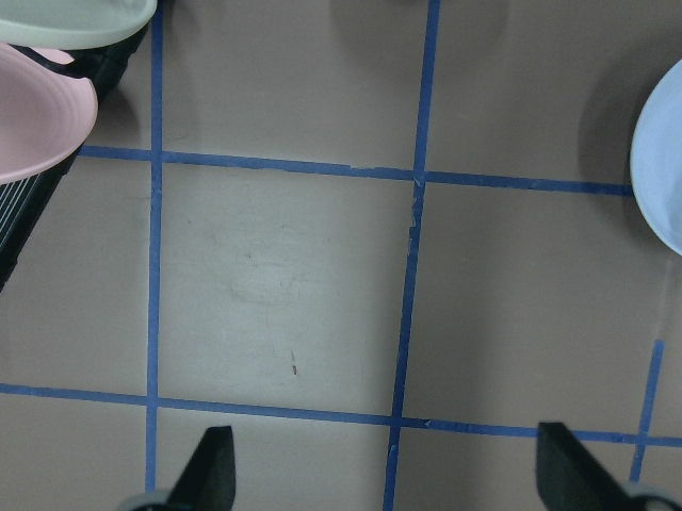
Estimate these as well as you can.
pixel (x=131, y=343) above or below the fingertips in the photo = above
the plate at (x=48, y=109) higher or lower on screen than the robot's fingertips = higher
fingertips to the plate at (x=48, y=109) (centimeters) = 40.1
